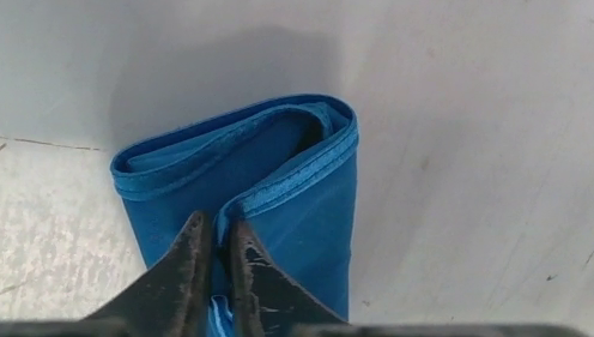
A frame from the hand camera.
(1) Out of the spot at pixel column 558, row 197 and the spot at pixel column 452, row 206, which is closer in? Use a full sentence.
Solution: In the comparison between the spot at pixel column 558, row 197 and the spot at pixel column 452, row 206, the closer to the camera is the spot at pixel column 452, row 206.
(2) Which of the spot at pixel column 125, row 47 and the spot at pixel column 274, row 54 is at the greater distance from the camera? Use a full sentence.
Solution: Out of the spot at pixel column 125, row 47 and the spot at pixel column 274, row 54, the one further from the camera is the spot at pixel column 274, row 54.
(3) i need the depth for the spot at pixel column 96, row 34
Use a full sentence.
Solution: The depth at the spot at pixel column 96, row 34 is 13.4 cm.
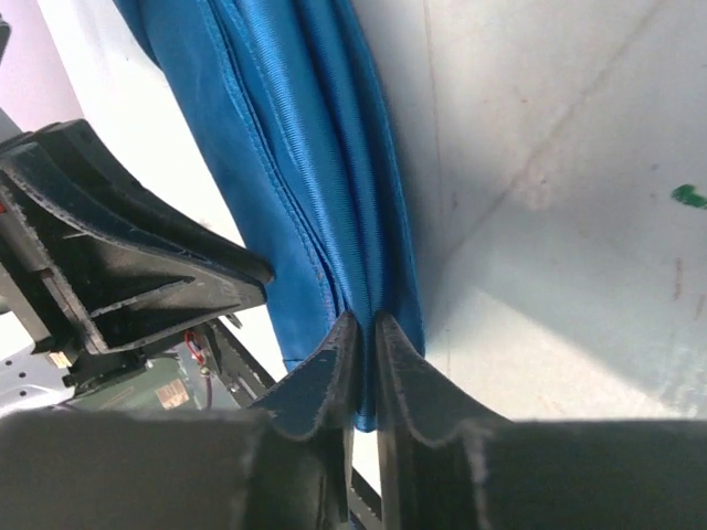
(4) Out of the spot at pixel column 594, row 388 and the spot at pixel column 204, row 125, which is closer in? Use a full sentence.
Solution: In the comparison between the spot at pixel column 594, row 388 and the spot at pixel column 204, row 125, the closer to the camera is the spot at pixel column 594, row 388.
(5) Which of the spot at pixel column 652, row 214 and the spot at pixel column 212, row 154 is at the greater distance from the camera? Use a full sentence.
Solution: Out of the spot at pixel column 652, row 214 and the spot at pixel column 212, row 154, the one further from the camera is the spot at pixel column 212, row 154.
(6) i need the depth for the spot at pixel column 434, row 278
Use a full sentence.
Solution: The depth at the spot at pixel column 434, row 278 is 16.1 cm.
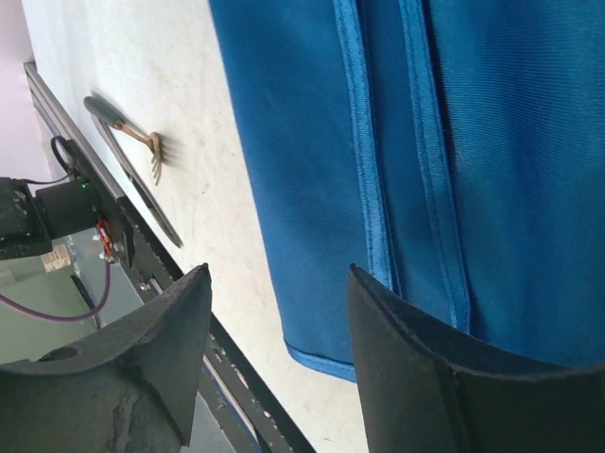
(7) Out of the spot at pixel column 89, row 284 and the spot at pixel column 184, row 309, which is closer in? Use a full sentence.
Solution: In the comparison between the spot at pixel column 89, row 284 and the spot at pixel column 184, row 309, the closer to the camera is the spot at pixel column 184, row 309.
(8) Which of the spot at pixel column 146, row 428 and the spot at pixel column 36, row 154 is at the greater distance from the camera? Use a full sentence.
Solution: Out of the spot at pixel column 146, row 428 and the spot at pixel column 36, row 154, the one further from the camera is the spot at pixel column 36, row 154.
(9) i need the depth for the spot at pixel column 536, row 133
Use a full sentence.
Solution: The depth at the spot at pixel column 536, row 133 is 10.4 cm.
